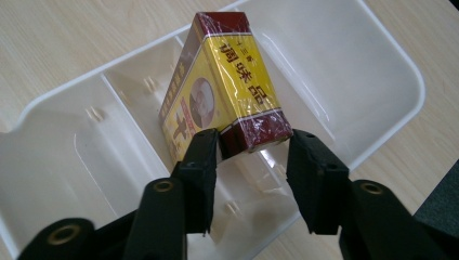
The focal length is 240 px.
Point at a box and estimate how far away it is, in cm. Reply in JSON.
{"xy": [227, 92], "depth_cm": 8.6}
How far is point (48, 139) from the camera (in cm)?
16.2
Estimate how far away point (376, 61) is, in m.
0.17
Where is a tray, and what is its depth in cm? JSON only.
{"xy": [390, 65], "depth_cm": 16.2}
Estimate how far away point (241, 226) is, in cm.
19.3
